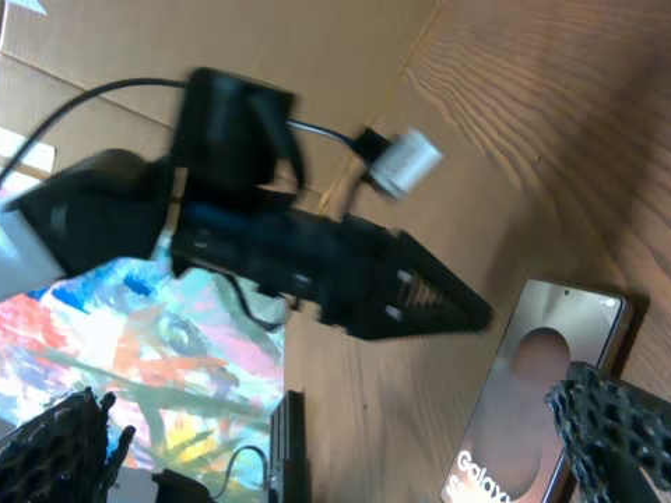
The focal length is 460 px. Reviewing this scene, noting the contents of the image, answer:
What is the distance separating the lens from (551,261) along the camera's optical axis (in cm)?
30.7

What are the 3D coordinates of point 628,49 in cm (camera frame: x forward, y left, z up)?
(31.5, -19.9, 13.8)

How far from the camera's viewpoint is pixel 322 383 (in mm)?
577

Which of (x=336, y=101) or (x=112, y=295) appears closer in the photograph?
(x=336, y=101)

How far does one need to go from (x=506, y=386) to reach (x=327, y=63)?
60.7 centimetres

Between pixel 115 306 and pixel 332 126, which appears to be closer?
pixel 332 126

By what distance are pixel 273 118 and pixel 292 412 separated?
44.5 centimetres

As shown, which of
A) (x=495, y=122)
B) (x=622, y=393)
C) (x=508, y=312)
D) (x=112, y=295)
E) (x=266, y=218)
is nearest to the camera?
(x=622, y=393)

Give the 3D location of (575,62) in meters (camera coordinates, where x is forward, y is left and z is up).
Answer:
(0.359, -0.187, 0.148)

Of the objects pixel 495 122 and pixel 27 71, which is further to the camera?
pixel 27 71

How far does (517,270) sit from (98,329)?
991mm

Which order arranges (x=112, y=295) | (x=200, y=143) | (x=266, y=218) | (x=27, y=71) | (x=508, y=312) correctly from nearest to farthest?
(x=200, y=143) < (x=266, y=218) < (x=508, y=312) < (x=27, y=71) < (x=112, y=295)

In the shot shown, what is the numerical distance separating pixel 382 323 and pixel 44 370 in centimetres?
114.4

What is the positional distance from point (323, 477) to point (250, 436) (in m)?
0.86

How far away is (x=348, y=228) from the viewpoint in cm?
26.9

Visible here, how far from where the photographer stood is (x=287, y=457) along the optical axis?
0.53 m

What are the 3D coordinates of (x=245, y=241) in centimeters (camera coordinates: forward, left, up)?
(26.6, 5.3, 0.6)

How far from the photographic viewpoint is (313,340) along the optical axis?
2.170 feet

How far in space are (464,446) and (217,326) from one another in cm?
82.8

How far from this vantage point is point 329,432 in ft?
1.66

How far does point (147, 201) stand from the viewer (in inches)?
9.82

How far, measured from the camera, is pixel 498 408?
0.30 m

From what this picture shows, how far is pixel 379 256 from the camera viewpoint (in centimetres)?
25.1
